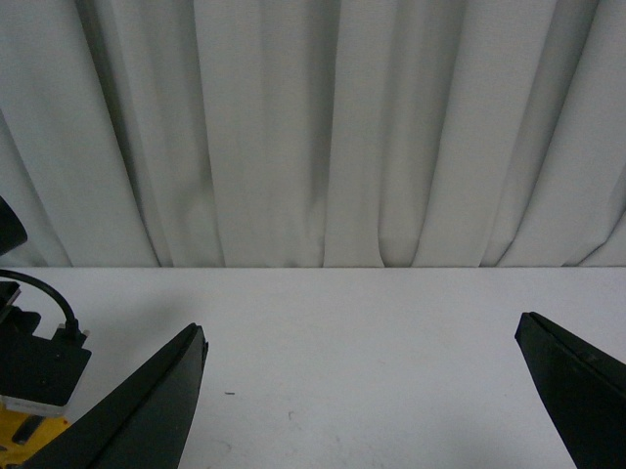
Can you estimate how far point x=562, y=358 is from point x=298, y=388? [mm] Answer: about 323 millimeters
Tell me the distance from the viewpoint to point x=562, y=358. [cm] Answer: about 8.3 centimeters
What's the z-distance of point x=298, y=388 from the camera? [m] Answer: about 0.376 meters
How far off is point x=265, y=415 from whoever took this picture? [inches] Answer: about 13.8 inches
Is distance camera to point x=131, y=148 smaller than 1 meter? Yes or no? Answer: yes
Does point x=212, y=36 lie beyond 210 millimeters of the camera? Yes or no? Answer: yes
